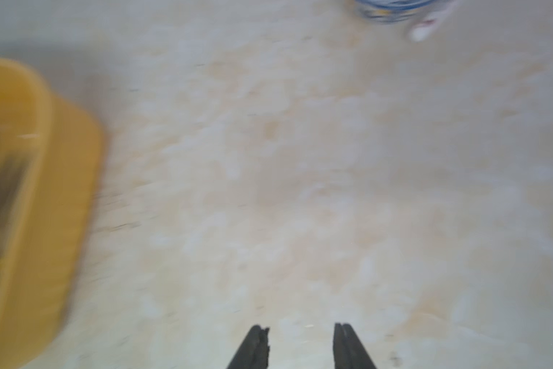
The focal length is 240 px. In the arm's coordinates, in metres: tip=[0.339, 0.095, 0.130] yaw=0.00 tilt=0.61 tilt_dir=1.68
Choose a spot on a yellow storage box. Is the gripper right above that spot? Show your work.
Yellow storage box: at (51, 182)
Going straight down, the gripper lands at: (313, 269)
Offset right in the picture ≈ -0.199 m
Offset up in the picture ≈ 0.065 m
Picture right, in the arm's axes = (cos(yaw), sin(yaw)) = (cos(0.00), sin(0.00)) = (1.000, 0.000)
Picture up, in the arm's axes = (-sin(yaw), cos(yaw)) = (0.000, 1.000)
Move = offset right × picture right + offset up × picture up = -0.199 × (1.000, 0.000) + 0.065 × (0.000, 1.000) = (-0.199, 0.065) m
Goal = tip + move = (0.339, 0.095) + (-0.199, 0.065) = (0.140, 0.160) m
Length of the move = √((-0.199)² + 0.065²) = 0.209 m
Lined up (within 0.02 m)? 0.209 ≥ 0.02, so no
